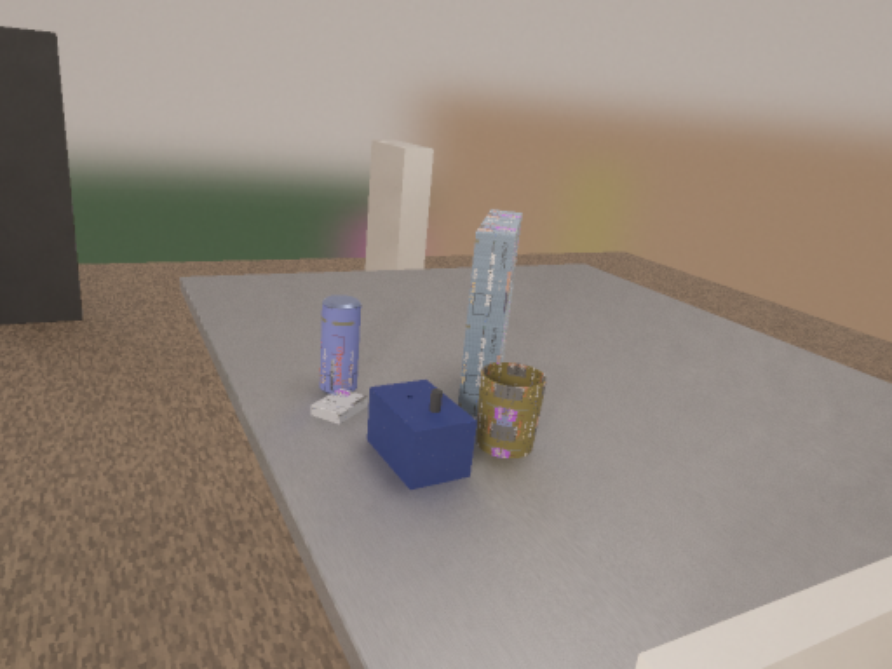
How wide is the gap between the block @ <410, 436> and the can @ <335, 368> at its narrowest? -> 0.126 m
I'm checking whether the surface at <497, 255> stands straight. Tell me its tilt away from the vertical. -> 0 degrees
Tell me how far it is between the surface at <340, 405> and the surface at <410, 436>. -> 0.188 m
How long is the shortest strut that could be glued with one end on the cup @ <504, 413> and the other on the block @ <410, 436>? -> 0.042 m
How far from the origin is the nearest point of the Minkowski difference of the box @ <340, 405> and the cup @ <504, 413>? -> 0.160 m
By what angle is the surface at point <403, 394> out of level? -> 0 degrees
